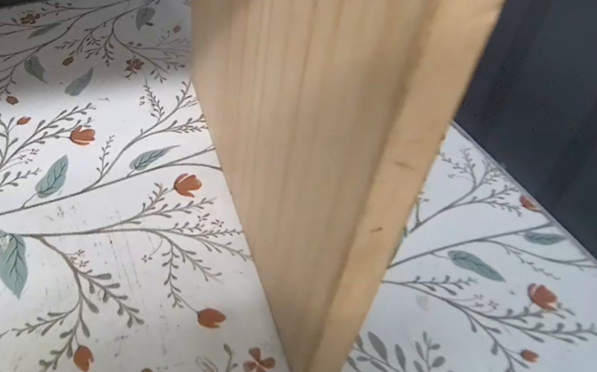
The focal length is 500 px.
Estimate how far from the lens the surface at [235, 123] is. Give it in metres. 0.239 m.
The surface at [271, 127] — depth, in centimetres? 19.2 cm.
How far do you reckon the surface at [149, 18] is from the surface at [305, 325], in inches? 10.8 in.
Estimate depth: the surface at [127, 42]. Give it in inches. 13.7 in.
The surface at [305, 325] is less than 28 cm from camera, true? Yep.
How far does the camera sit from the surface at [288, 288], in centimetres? 20.3 cm.
